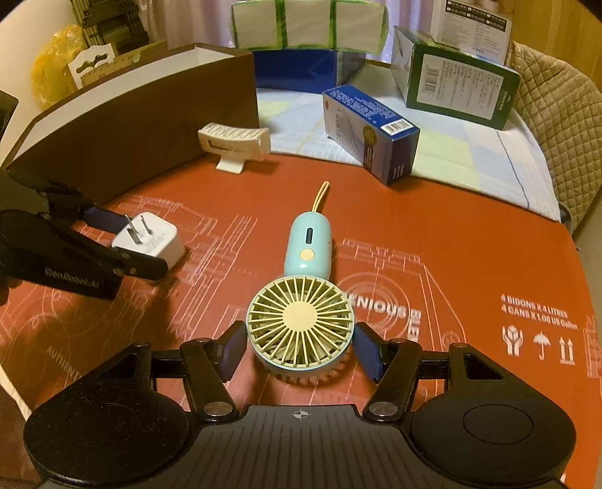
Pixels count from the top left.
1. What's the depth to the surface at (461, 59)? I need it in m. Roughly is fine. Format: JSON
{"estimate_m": 0.31}
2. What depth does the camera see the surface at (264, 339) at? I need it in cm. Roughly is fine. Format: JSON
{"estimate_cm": 14}
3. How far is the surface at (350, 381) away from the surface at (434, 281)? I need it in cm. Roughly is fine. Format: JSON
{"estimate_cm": 11}
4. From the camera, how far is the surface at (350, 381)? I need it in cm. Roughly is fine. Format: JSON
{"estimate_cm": 17}
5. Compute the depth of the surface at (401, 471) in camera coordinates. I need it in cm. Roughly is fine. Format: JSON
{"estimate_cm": 4}
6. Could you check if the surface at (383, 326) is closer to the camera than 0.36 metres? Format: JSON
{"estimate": true}
